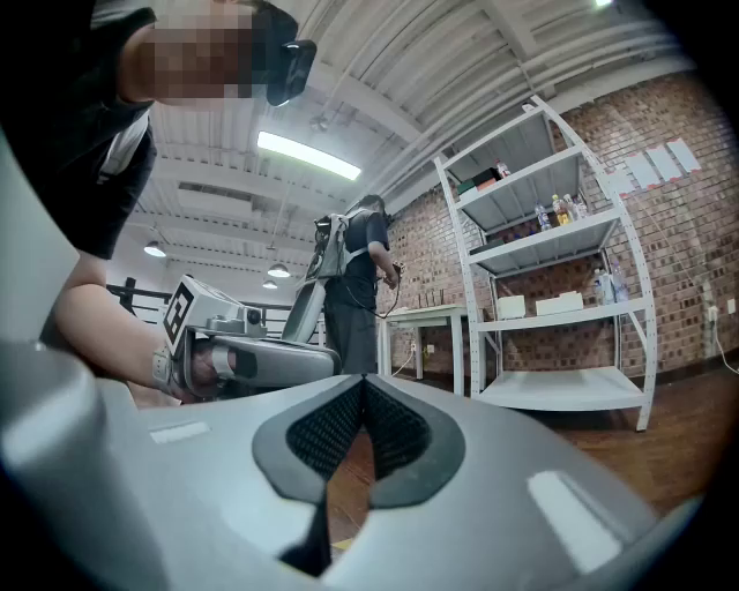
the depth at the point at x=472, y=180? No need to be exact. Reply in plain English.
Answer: I'd estimate 0.9 m.
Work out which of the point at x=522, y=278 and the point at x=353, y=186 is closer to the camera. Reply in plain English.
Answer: It looks like the point at x=522, y=278 is nearer.
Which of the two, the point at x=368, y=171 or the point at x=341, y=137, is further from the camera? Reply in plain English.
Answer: The point at x=368, y=171, by depth.
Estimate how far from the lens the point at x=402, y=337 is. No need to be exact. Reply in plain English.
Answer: That's 2.1 m.
